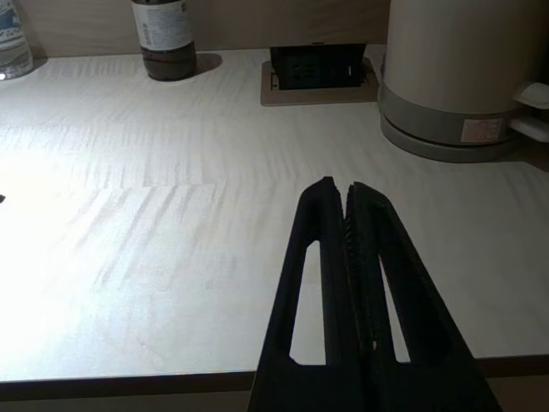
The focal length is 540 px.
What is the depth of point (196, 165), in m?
0.51
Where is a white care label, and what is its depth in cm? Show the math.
Location: (164, 30)
Endpoints: (136, 29), (189, 19)
Span in the image = sqrt((189 - 136)**2 + (29 - 19)**2) = 54 px
Actual span ~ 6.1 cm
Depth = focal length * actual span / span in the image = 540 * 6.1 / 54 = 61.0 cm
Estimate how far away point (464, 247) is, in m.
0.41
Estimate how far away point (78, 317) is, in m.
0.36
